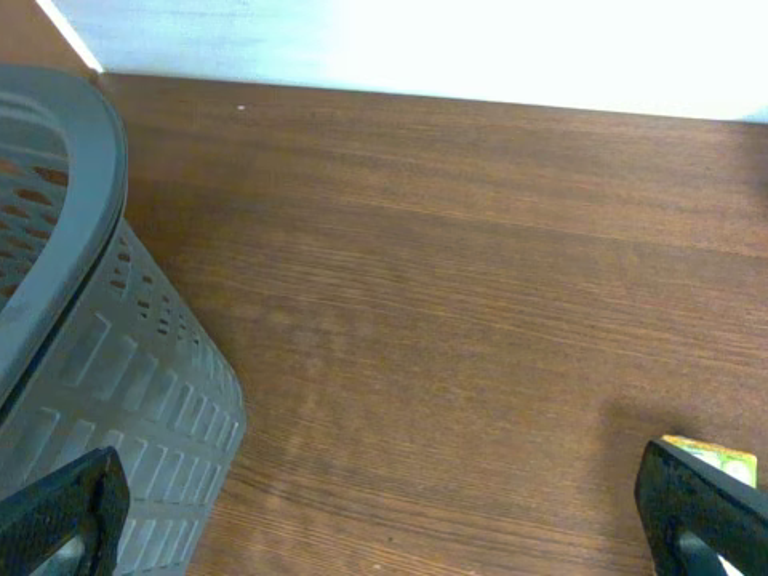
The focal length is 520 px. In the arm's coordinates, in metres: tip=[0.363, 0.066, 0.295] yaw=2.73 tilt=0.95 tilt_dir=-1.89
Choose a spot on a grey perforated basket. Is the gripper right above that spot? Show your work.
Grey perforated basket: at (37, 330)
Going straight down, the gripper lands at: (437, 541)
Error right in the image ≈ -0.100 m
Error up in the image ≈ 0.042 m
Image right, in the arm's axes = (cos(yaw), sin(yaw)) = (cos(2.73), sin(2.73)) = (-0.916, 0.400)
Image up, in the arm's axes = (-sin(yaw), cos(yaw)) = (-0.400, -0.916)
Move = error right * image right + error up * image up = -0.100 * (-0.916, 0.400) + 0.042 * (-0.400, -0.916) = (0.075, -0.078) m
Goal = tip + move = (0.363, 0.066) + (0.075, -0.078) = (0.438, -0.012) m
Distance to move = sqrt(0.075^2 + (-0.078)^2) = 0.108 m
Lined up (within 0.02 m)? 0.108 >= 0.02, so no
